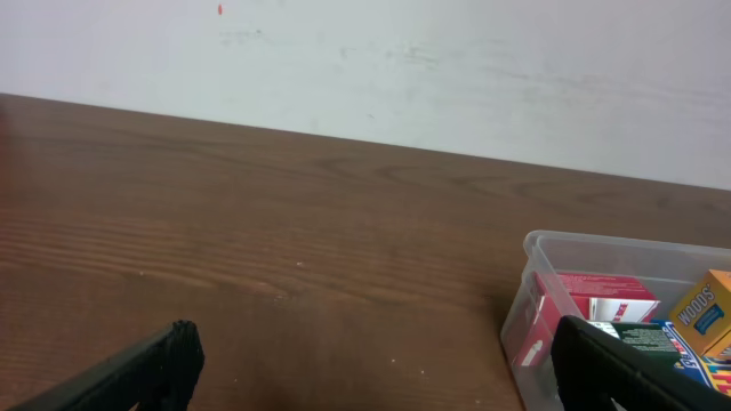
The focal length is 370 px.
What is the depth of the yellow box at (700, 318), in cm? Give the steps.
Real size: about 5.4 cm
Opposite edges: (700, 282), (700, 354)
Apparent size = 354 - 282 = 72 px
Depth = focal length * real size / apparent size = 370 * 5.4 / 72 = 27.8 cm
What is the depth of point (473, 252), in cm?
40.4
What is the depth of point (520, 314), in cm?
27.5
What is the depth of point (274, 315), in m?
0.30
